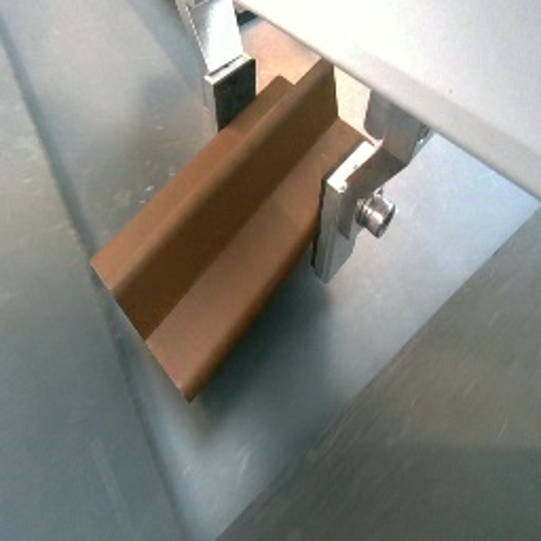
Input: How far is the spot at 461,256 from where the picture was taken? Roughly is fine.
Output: 0.16 meters
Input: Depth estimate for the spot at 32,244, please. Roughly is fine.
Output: 0.14 meters
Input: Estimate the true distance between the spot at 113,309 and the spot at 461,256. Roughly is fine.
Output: 0.17 meters
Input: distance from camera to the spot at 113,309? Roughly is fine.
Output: 0.15 meters
